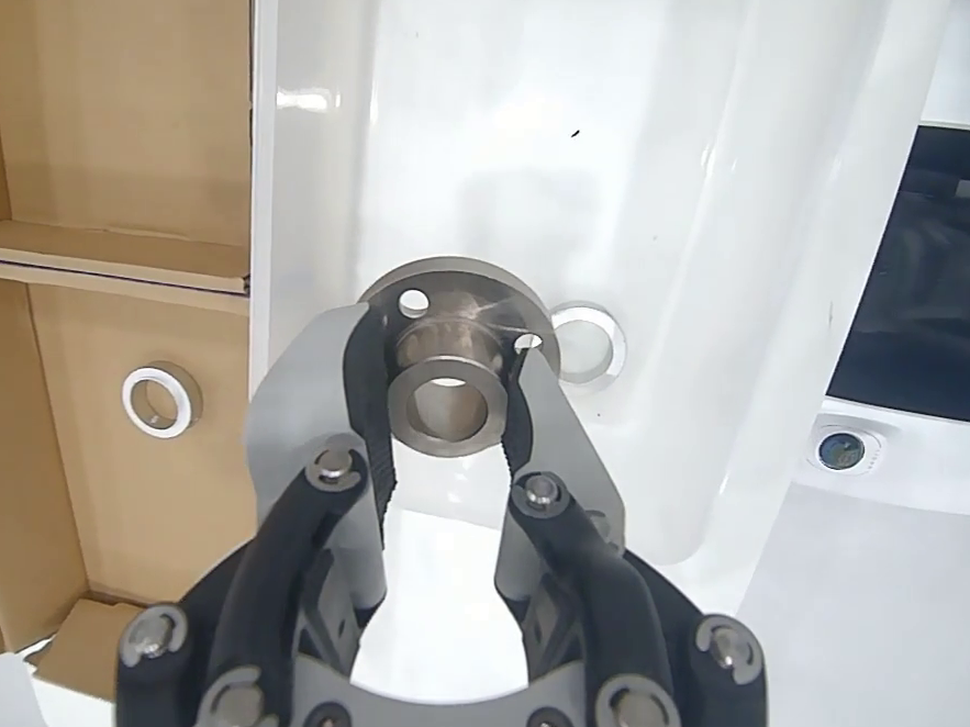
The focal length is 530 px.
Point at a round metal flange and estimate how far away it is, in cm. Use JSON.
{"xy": [456, 319], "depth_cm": 12.3}
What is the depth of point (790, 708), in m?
1.16
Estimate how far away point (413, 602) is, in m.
0.37
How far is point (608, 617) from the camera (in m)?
0.07
